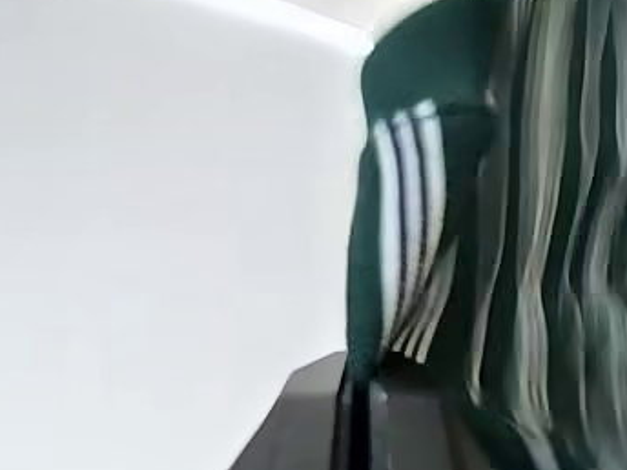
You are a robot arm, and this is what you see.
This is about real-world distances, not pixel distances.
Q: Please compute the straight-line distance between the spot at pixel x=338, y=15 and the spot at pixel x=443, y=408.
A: Measured in 3D, the distance from the spot at pixel x=338, y=15 to the spot at pixel x=443, y=408 is 0.983 metres.
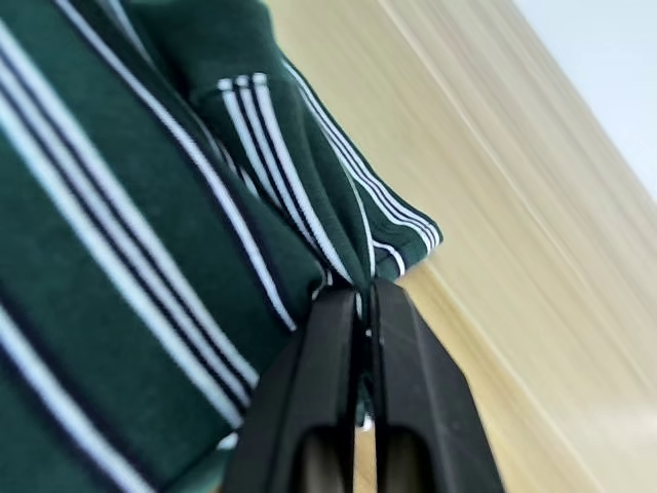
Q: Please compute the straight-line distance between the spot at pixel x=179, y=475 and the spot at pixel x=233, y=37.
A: Measured in 3D, the distance from the spot at pixel x=179, y=475 to the spot at pixel x=233, y=37 is 0.131 metres.
